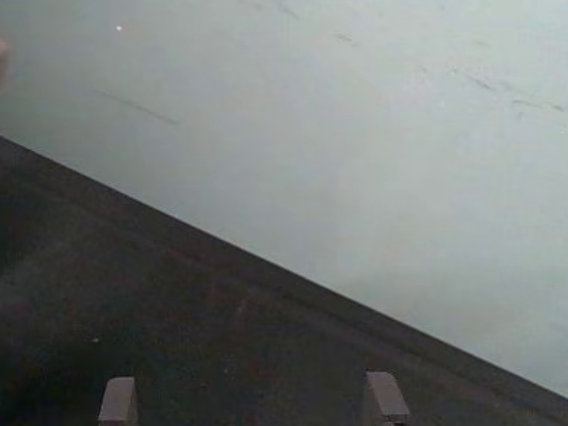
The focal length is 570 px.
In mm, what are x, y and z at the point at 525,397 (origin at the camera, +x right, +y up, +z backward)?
(153, -118, -394)

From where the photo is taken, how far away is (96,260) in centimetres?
35.2

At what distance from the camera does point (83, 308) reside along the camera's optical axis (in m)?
0.314

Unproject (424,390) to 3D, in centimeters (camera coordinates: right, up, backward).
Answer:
(8.5, -10.8, -37.0)

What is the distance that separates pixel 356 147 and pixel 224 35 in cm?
20.6

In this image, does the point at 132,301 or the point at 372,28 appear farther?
the point at 372,28

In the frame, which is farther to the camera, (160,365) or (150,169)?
(150,169)

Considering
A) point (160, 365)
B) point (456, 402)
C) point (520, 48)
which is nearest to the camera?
point (160, 365)

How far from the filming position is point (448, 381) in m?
0.382

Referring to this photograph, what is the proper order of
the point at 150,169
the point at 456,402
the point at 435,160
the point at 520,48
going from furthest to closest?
the point at 150,169 > the point at 435,160 > the point at 520,48 > the point at 456,402

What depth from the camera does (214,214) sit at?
2.516 feet

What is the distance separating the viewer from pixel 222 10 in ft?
2.154

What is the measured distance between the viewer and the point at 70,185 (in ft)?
1.367

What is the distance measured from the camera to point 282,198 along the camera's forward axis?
0.738 meters

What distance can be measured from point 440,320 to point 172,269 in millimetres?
484

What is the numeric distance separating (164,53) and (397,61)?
0.277 metres

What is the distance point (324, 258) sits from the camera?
76.1 cm

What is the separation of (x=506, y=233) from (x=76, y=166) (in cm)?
56.0

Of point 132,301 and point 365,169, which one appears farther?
point 365,169

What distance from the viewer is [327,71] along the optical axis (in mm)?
664

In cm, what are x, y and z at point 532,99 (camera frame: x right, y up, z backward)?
(26.2, 12.2, -63.9)

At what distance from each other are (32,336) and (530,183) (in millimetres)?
569

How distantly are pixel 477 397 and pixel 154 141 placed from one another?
0.508 meters
